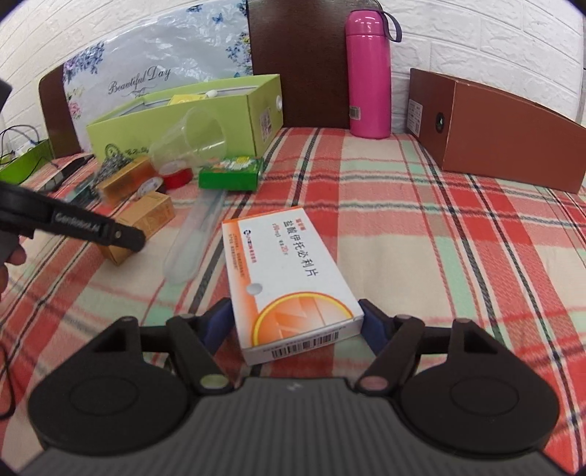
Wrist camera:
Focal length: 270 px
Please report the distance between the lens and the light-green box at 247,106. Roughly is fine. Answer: 10 inches.
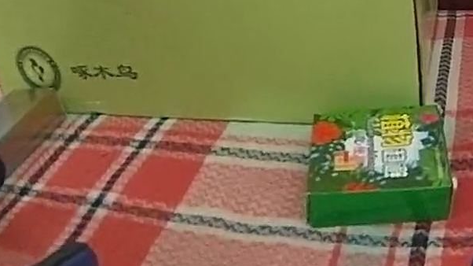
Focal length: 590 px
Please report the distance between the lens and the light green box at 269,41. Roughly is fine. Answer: 11 inches.
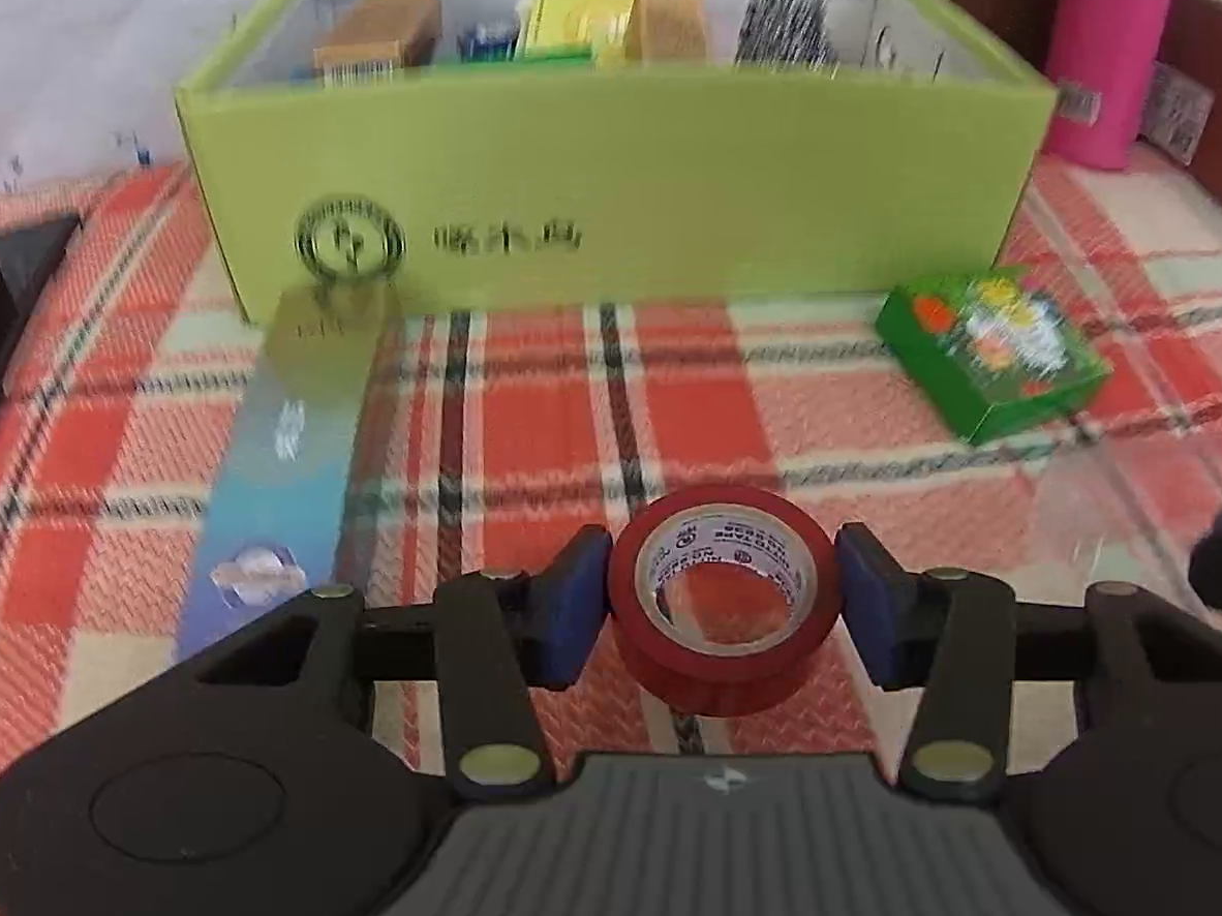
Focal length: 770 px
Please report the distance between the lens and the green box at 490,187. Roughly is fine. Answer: 8 inches.
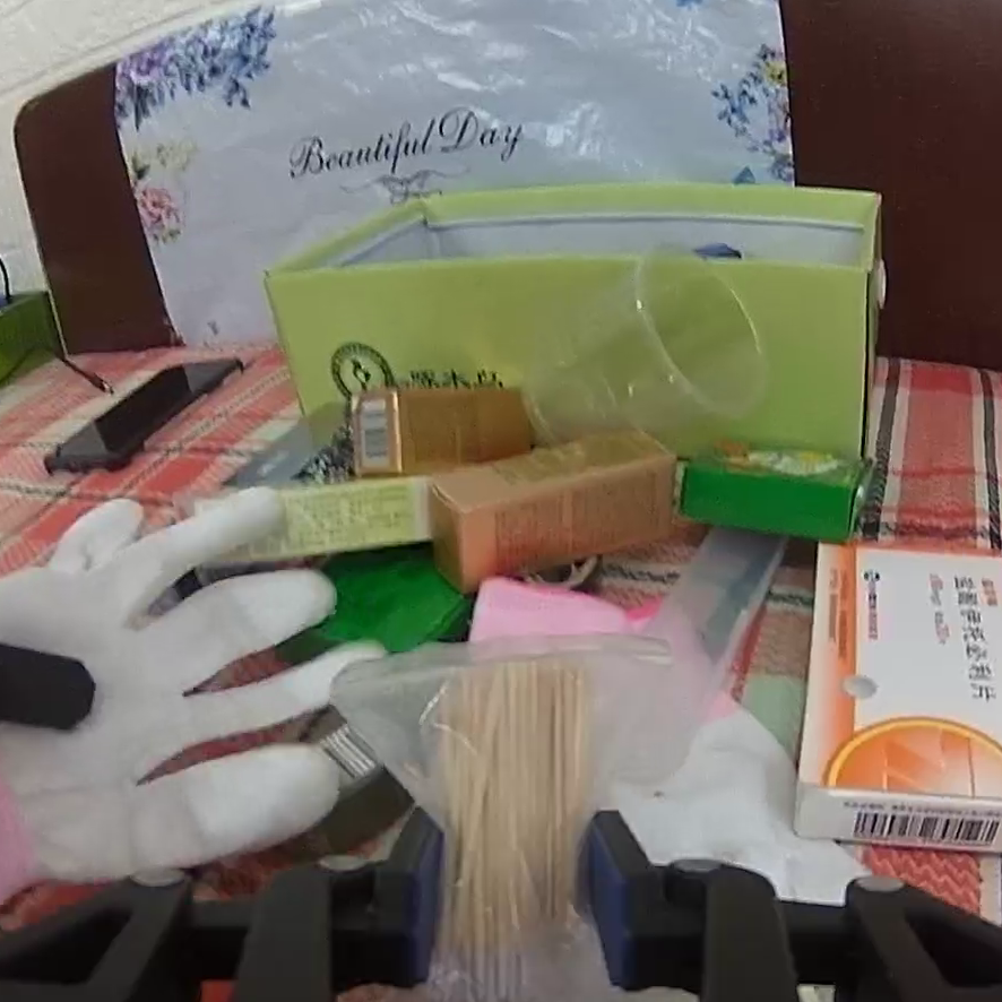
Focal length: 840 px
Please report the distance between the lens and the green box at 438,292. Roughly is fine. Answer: 13 inches.
